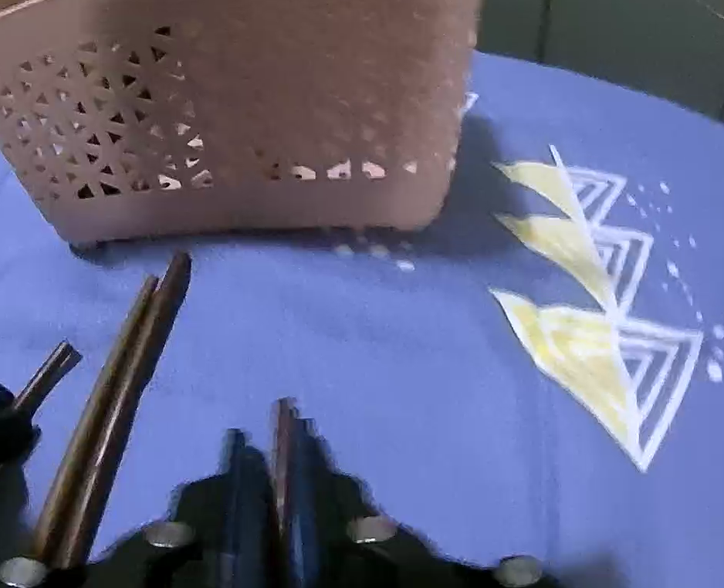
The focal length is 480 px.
Q: Check whether the distance from the camera to pixel 215,403 is below 0.08 m.
A. Yes
B. No
A: B
Q: which of pixel 266,251 and pixel 583,390 does the camera see from farther away
A. pixel 583,390
B. pixel 266,251
A: B
Q: For pixel 455,55 and pixel 206,168, which is farther from the camera?
A. pixel 455,55
B. pixel 206,168
A: B
Q: camera to pixel 338,116 distance pls
A. 0.304 m
B. 0.131 m
C. 0.200 m
A: B
Q: Distance of pixel 56,69 from the lens?
A. 0.062 m
B. 0.103 m
C. 0.170 m
D. 0.281 m
A: B
Q: Estimate the true distance between pixel 206,168 and pixel 215,403.
A. 0.052 m
B. 0.074 m
A: B
